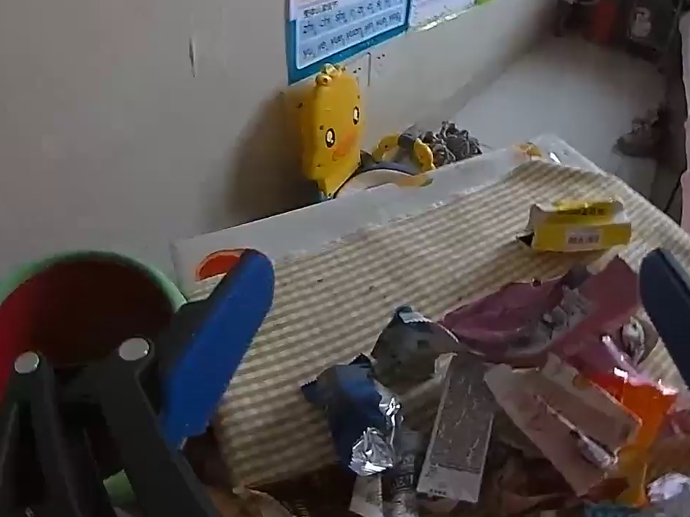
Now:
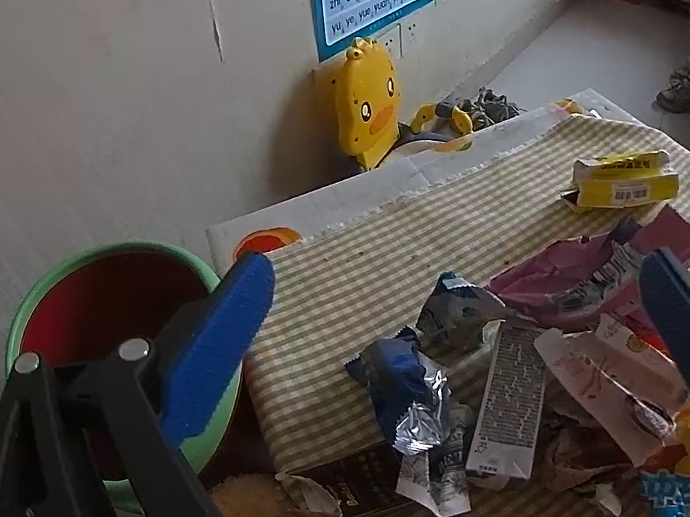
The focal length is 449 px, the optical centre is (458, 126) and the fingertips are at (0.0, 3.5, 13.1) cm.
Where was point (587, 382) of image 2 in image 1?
[533, 415]
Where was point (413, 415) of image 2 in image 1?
[367, 439]
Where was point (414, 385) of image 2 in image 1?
[370, 410]
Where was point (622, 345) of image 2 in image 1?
[567, 383]
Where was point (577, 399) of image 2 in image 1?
[523, 431]
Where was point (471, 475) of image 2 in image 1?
[421, 498]
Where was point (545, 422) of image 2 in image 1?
[492, 451]
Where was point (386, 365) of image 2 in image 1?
[344, 390]
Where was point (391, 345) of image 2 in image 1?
[347, 371]
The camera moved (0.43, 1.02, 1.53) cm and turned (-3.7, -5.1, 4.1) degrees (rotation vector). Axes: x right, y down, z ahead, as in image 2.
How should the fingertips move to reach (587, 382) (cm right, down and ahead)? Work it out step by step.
Match in image 1: (533, 415)
Lens distortion: too large to triangulate
Depth ≈ 23.3 cm
Right of the camera ≈ 7.9 cm
Down from the camera ≈ 15.6 cm
From the fingertips = (right, down, depth) − fingertips = (7.9, 15.6, 23.3) − (0.0, 3.5, 13.1) = (7.9, 12.1, 10.2) cm
Would the fingertips close on that exact spot? no
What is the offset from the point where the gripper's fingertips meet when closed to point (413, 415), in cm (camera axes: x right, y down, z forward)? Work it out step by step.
Match in image 1: (367, 439)
Lens distortion: too large to triangulate
Depth ≈ 20.4 cm
Right of the camera ≈ -2.4 cm
Down from the camera ≈ 15.6 cm
From the fingertips = (right, down, depth) − fingertips = (-2.4, 15.6, 20.4) − (0.0, 3.5, 13.1) = (-2.4, 12.1, 7.3) cm
Would the fingertips close on that exact spot? no
